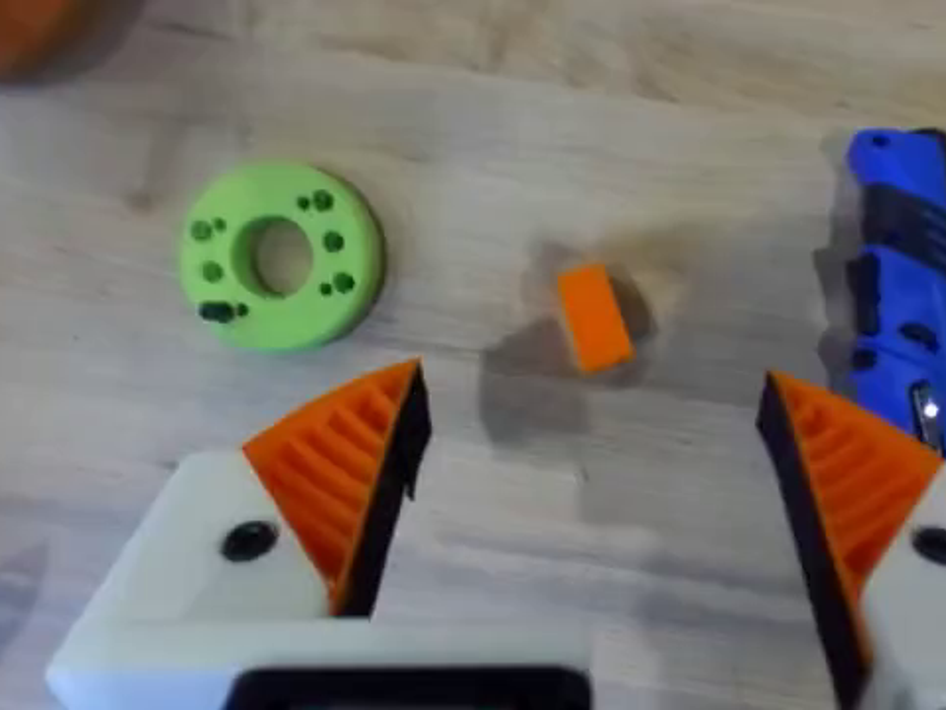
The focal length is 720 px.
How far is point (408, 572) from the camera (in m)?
0.358
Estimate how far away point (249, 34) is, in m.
0.342
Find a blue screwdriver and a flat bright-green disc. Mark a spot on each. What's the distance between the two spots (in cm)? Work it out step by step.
Blue screwdriver: at (905, 338), depth ≈ 30.8 cm
Flat bright-green disc: at (280, 257), depth ≈ 34.4 cm
Offset across the image ≈ 28.5 cm
Depth offset = 34.4 - 30.8 = 3.6 cm
Straight-line distance = sqrt(offset across the image^2 + depth offset^2) = sqrt(28.5^2 + 3.6^2) = 28.7 cm
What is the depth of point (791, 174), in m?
0.341
